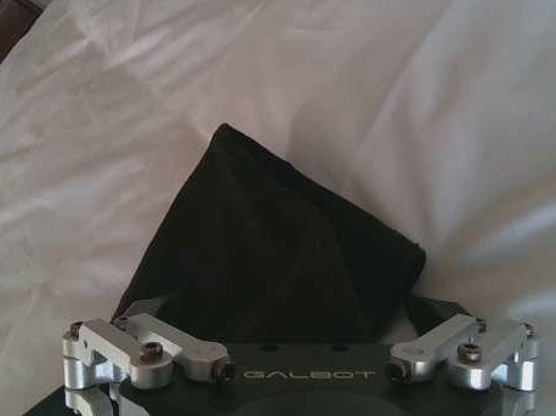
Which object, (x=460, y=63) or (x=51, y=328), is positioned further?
(x=51, y=328)

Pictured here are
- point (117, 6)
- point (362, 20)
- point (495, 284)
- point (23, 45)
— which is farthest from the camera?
point (23, 45)

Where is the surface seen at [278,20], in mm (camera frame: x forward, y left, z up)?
(345, 0, 138)

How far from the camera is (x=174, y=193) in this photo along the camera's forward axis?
35.5 cm

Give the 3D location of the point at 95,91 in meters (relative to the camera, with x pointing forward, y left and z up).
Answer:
(0.605, 0.236, 0.151)

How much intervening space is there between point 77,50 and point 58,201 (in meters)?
0.373

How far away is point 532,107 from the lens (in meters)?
0.187

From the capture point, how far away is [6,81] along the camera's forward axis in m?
1.070

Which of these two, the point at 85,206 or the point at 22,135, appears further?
the point at 22,135

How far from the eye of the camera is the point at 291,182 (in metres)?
0.256

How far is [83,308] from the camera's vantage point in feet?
1.197

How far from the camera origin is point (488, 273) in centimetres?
17.4

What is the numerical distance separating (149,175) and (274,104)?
0.493 ft

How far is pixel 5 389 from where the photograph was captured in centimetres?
38.4

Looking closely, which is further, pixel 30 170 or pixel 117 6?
pixel 117 6

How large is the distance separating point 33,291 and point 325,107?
35.2 centimetres

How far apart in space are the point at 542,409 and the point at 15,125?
2.849ft

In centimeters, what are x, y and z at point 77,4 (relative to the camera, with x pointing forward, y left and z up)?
(95.1, 41.2, 41.9)

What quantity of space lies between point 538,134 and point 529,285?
0.059 metres

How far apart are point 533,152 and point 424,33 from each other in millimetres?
94

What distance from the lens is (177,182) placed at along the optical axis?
35.9cm

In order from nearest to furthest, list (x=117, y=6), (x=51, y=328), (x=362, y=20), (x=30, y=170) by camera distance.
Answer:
(x=362, y=20)
(x=51, y=328)
(x=30, y=170)
(x=117, y=6)

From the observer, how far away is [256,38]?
14.24 inches
